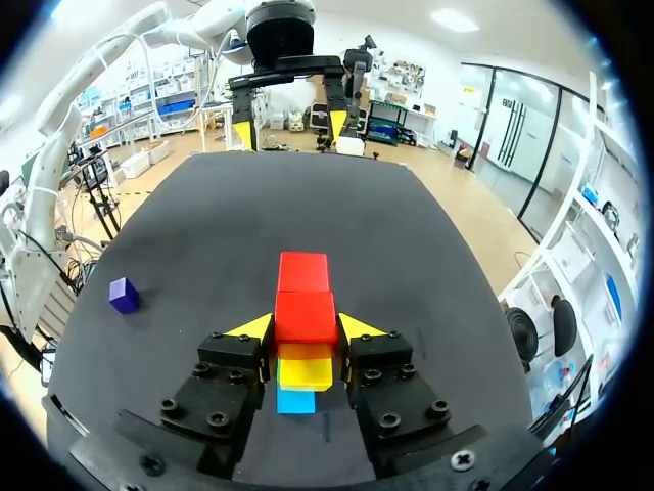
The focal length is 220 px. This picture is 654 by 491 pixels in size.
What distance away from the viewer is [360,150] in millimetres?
2253

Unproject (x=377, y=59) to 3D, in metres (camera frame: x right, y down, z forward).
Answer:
(1.199, -3.362, 2.875)

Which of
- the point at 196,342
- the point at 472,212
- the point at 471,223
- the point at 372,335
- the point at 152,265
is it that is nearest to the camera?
the point at 372,335

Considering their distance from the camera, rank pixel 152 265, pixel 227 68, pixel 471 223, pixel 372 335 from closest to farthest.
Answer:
pixel 372 335
pixel 152 265
pixel 471 223
pixel 227 68

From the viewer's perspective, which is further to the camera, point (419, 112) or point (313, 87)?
point (419, 112)

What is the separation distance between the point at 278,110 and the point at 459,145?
3.773 metres

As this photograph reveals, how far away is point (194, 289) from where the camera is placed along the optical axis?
234 millimetres

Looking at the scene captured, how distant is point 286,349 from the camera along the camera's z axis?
91mm

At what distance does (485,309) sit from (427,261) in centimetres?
12.9

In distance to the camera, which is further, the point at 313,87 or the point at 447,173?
the point at 313,87

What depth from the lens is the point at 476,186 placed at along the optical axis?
2.706 meters

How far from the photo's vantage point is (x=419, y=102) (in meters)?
3.399

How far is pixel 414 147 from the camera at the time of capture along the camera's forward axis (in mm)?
3645

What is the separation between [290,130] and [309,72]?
12.064 feet

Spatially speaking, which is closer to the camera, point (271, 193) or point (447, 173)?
point (271, 193)

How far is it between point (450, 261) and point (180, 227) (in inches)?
17.99

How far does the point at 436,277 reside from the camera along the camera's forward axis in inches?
11.10

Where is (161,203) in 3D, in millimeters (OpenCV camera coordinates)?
(-314, -75, 364)

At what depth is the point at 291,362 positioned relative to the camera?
10.0 centimetres

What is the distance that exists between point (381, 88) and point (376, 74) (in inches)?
12.45

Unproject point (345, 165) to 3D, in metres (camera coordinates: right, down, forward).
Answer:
(0.086, -0.196, 0.547)

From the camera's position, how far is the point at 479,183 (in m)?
2.845

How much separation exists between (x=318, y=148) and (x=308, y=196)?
104.99 inches
